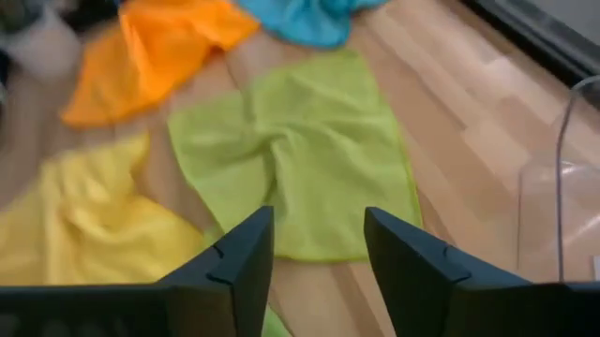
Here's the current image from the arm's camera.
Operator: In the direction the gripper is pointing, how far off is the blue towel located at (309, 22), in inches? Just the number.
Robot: 16.4
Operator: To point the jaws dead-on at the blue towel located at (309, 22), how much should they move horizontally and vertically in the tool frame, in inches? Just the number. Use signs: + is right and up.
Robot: (0.2, 3.9)
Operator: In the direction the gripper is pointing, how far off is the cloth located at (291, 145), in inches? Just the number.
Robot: 10.3
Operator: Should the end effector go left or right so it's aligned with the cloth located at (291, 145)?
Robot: left
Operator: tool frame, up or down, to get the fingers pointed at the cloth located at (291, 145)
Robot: down
